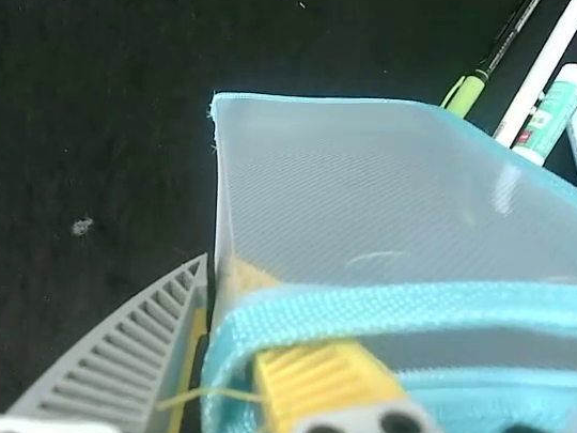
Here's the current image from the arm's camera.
Seen from the camera, the green-and-black pen seen at <498, 41> lies at a depth of 0.379 m.
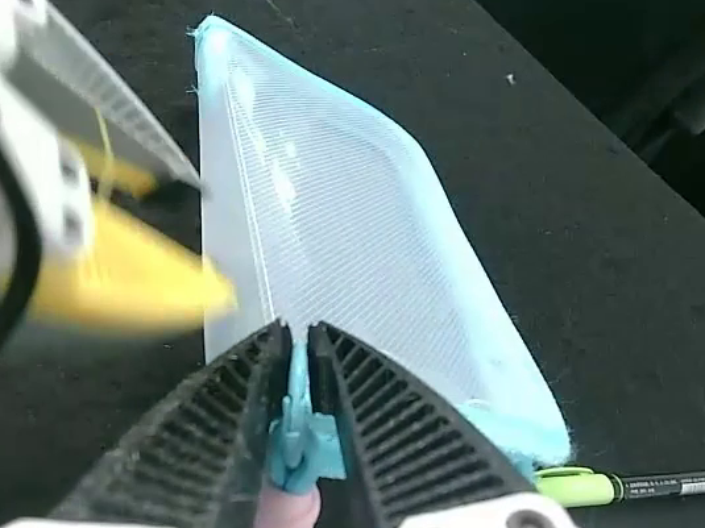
Seen from the camera, the spot at <646, 319> lies at a depth of 0.332 m.
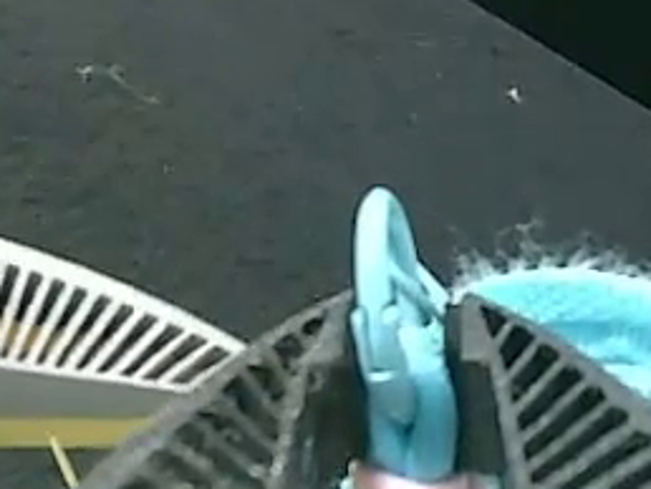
Seen from the camera, the spot at <291, 218> lies at a depth of 0.400 m.
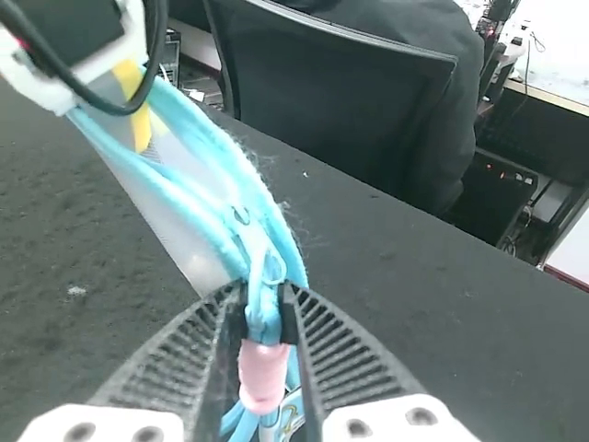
Seen from the camera, the spot at <132, 336> lies at a depth of 0.280 m.
